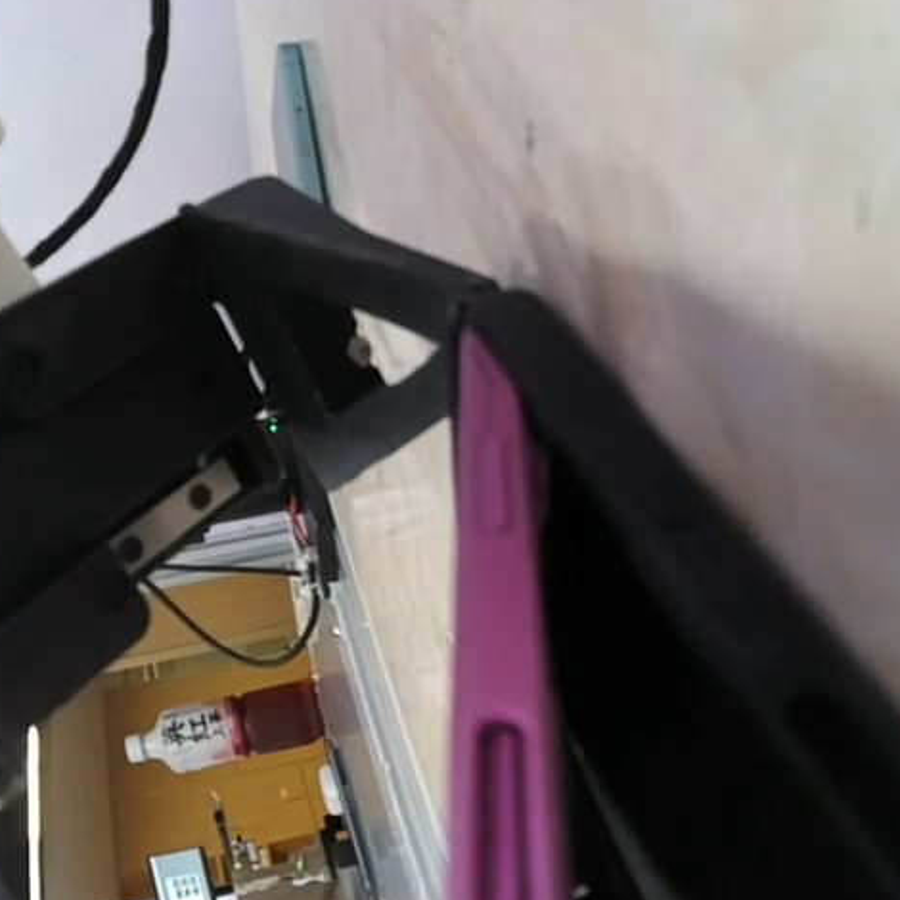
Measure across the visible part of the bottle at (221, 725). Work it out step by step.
Actual size ≈ 6.9 cm
Edges: (216, 701), (229, 761)
Size in the image = √((229 − 216)² + (761 − 701)²) = 61 px
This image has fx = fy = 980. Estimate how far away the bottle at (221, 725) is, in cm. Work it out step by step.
Distance from the camera = focal length × actual size / size in the image = 980 × 6.9 / 61 = 110.9 cm
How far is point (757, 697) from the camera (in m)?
0.073
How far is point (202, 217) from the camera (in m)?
0.187
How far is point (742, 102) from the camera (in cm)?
8.3
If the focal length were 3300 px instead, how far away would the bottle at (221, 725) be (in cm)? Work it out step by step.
Distance from the camera = focal length × actual size / size in the image = 3300 × 6.9 / 61 = 373.3 cm
